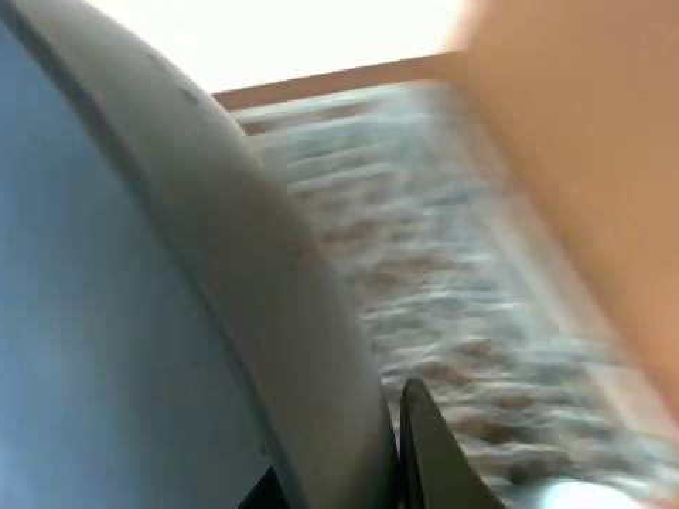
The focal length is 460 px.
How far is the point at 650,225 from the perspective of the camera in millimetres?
472

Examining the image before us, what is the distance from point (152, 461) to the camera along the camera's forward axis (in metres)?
0.133

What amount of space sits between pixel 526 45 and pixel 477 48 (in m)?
0.080

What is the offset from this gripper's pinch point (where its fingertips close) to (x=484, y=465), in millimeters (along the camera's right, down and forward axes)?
(124, 156, 309)

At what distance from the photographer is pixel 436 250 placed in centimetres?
49.8

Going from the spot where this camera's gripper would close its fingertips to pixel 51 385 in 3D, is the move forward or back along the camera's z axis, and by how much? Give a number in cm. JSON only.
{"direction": "forward", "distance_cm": 4.7}

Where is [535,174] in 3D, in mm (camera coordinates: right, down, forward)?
(257, -104, 581)

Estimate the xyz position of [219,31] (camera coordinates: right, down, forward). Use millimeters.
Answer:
(-130, -245, 512)

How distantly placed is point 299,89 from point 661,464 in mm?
607

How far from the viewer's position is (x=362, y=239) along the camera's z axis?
50.0cm

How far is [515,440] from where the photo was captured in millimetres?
417

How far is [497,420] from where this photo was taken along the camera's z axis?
1.396 ft

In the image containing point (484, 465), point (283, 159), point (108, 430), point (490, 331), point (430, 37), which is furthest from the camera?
point (430, 37)

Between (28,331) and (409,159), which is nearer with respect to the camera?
(28,331)

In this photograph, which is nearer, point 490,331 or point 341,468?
point 341,468

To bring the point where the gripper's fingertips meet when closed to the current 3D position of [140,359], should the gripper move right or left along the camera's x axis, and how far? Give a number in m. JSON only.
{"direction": "left", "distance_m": 0.060}

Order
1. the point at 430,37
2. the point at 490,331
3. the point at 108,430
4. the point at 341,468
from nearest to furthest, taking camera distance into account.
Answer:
the point at 341,468 < the point at 108,430 < the point at 490,331 < the point at 430,37

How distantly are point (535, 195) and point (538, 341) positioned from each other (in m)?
0.220

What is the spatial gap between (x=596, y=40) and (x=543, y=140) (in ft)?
0.416

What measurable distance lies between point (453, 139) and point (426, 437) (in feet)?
1.902

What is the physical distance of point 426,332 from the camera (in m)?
0.462

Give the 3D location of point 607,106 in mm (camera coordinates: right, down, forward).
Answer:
(288, -158, 468)

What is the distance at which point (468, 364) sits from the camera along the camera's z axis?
45.0 cm

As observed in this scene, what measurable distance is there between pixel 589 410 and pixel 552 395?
38mm

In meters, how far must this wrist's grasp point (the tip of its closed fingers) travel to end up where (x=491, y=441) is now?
0.374

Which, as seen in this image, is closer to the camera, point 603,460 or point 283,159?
point 603,460

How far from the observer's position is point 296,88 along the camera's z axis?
2.087 feet
